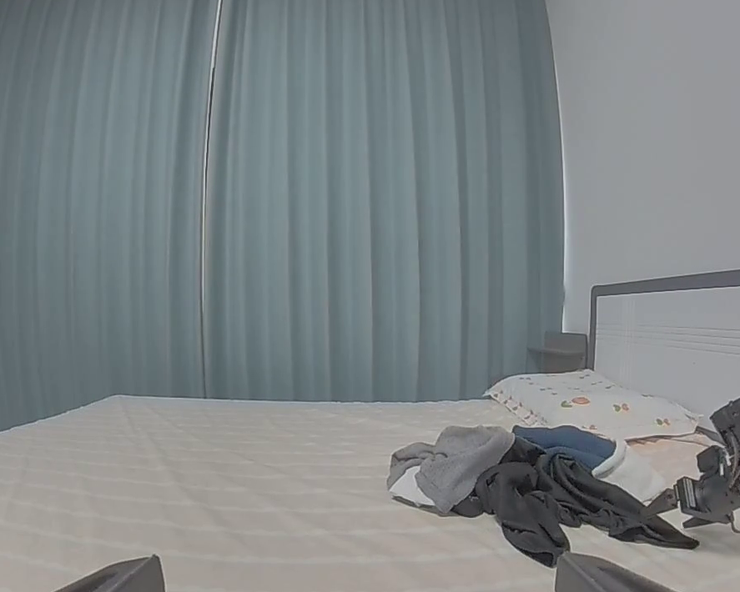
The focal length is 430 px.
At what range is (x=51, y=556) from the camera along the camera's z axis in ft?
1.402

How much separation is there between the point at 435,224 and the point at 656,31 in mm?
1177

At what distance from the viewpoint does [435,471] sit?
2.179 ft

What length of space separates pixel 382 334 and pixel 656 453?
49.10 inches

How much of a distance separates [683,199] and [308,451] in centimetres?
130.6

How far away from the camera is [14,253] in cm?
188.8

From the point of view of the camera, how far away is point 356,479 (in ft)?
2.591

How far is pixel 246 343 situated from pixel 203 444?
960 mm

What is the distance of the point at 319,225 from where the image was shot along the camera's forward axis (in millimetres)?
1951

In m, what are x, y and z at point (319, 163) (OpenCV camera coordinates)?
(-0.230, -0.615, 1.963)

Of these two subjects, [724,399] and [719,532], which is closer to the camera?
[719,532]

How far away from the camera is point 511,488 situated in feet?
2.062

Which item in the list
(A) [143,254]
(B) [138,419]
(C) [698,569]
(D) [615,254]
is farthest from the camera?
(A) [143,254]

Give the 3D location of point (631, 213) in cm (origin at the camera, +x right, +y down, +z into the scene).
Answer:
(95.1, -32.3, 145.0)

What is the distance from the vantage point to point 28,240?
6.215 feet

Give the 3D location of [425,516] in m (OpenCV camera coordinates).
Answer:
(0.091, 0.351, 0.635)

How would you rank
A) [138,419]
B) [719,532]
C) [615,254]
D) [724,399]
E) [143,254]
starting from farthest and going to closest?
[143,254], [615,254], [138,419], [724,399], [719,532]

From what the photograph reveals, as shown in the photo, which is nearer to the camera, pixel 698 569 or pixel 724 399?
pixel 698 569

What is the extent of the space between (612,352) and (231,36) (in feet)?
7.375

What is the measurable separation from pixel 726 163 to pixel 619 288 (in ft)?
2.020

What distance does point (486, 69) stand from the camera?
6.645 ft

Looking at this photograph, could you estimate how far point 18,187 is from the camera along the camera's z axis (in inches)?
74.96
